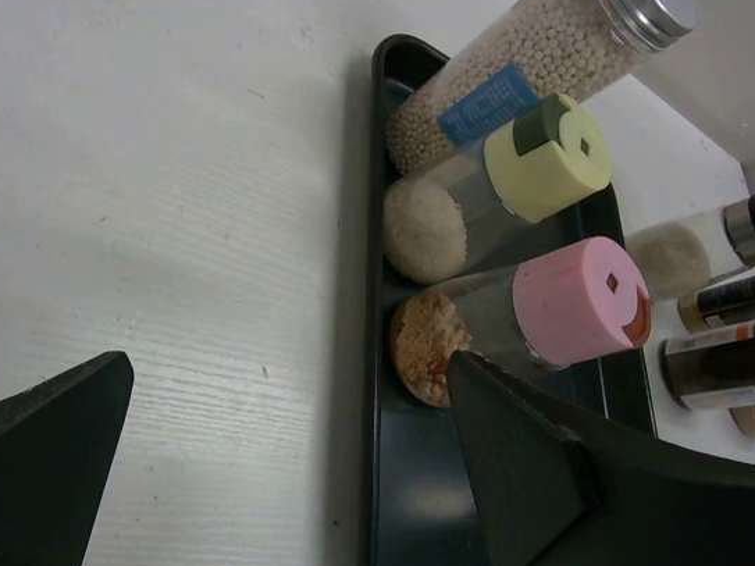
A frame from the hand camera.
Input: For the yellow-capped bottle @ 551,156, what's the left/right correction for the gripper (inches)? No need to be exact.
Output: 4 to the right
Input: Checking alignment with the silver-capped bottle @ 537,41: does the arm go left or right?
Output: right
Input: The pink-capped bottle @ 572,303: nearer than 3 inches to the end effector's fingertips? Write 1 for yes and 0 for no.
Output: 0
Input: Suppose you drive the end effector forward by 10 inches. Would you still come up short of the yellow-capped bottle @ 551,156? Write 1 for yes and 0 for no.
Output: 0
